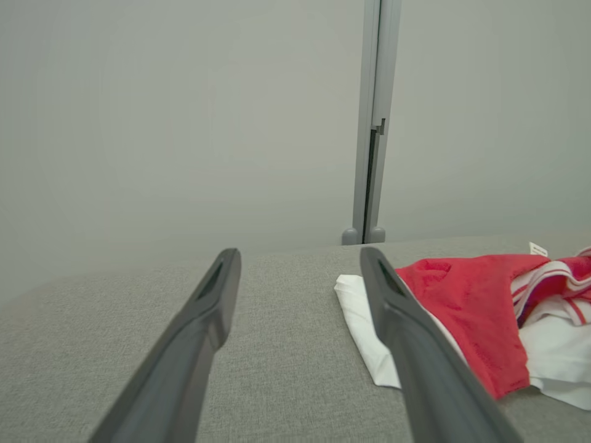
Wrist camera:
Operator: Estimate the camera's range to the surface at (66, 219).
[1] 70.1 cm
[2] 105.6 cm
[3] 159.1 cm
[4] 239.9 cm
Robot: 1
Operator: what is distance of the surface at (285, 328) to the camera
[1] 44.0 cm
[2] 17.8 cm
[3] 69.3 cm
[4] 28.0 cm
Robot: 4
Operator: How far from the camera would you say the surface at (157, 58) is?
[1] 578.7 cm
[2] 58.9 cm
[3] 126.2 cm
[4] 270.2 cm
Robot: 2
Operator: Depth of the surface at (261, 240) from the viewer?
[1] 17.5 cm
[2] 8.3 cm
[3] 77.2 cm
[4] 36.8 cm
Robot: 3
Operator: Please give distance of the surface at (198, 349) from the surface at (314, 82).
[1] 37.3 cm
[2] 64.9 cm
[3] 21.4 cm
Robot: 2
Operator: Range to the surface at (198, 349)?
[1] 3.5 cm
[2] 6.7 cm
[3] 12.8 cm
Robot: 2
Operator: The surface at (344, 199) is how far from the camera?
[1] 48.4 cm
[2] 74.8 cm
[3] 115.6 cm
Robot: 2
